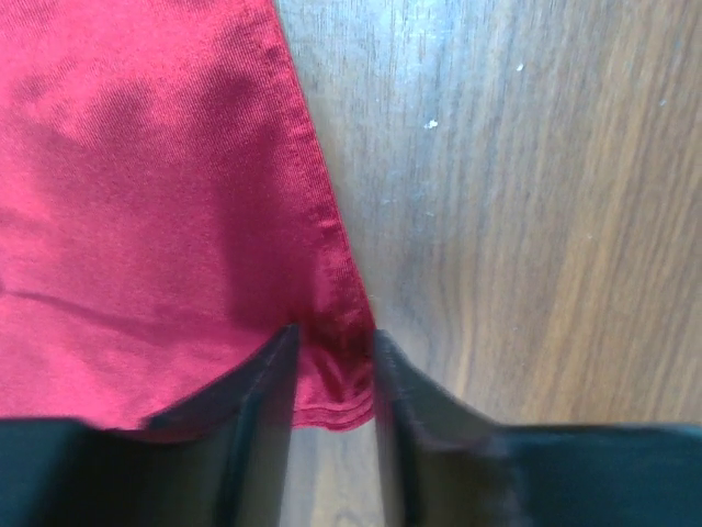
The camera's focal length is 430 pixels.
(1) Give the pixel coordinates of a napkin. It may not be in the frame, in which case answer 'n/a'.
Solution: (154, 198)
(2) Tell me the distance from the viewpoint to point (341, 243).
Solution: 13.9 cm
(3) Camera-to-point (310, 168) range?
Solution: 12.8 cm
